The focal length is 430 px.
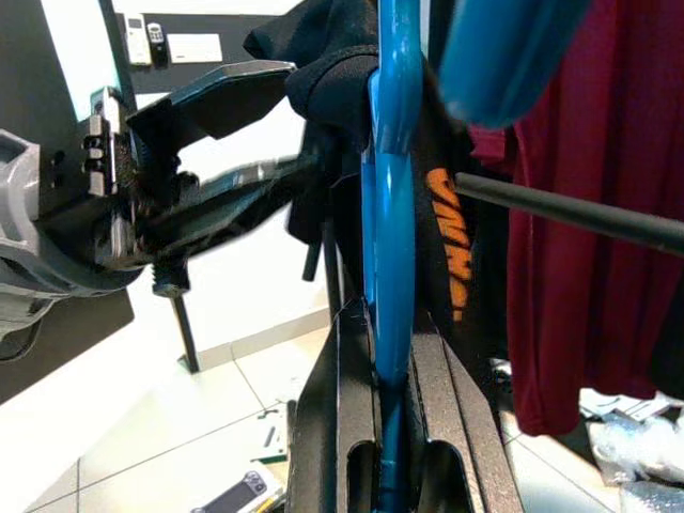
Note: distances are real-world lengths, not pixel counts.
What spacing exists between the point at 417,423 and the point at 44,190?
0.175m

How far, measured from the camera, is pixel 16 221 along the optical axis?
0.173 m

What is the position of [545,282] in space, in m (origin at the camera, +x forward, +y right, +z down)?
(0.492, 0.232, 0.041)

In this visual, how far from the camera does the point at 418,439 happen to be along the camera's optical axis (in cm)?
6.8

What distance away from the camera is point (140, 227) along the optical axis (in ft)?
0.554

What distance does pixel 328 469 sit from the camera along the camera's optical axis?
6.2 cm

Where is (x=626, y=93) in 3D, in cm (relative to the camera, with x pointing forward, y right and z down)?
(43.7, 28.8, -15.4)

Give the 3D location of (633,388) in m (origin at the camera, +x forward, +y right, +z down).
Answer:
(0.528, 0.358, 0.175)

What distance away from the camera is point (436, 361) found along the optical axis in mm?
78

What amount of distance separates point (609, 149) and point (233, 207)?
443 millimetres

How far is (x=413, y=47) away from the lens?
0.068 m

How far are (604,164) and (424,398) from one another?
1.577 feet

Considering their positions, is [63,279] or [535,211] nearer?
[63,279]

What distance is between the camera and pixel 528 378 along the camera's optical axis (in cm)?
53.7

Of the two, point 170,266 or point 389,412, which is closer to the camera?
point 389,412

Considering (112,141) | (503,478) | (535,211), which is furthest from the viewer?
(535,211)

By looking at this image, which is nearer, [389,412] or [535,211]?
[389,412]

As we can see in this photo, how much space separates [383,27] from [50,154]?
0.161 metres

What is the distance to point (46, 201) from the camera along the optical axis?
0.172 metres

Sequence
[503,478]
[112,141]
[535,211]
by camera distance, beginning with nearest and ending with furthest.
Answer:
[503,478] → [112,141] → [535,211]

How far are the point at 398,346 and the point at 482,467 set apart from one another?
0.022 metres

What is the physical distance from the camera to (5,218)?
17.5 cm
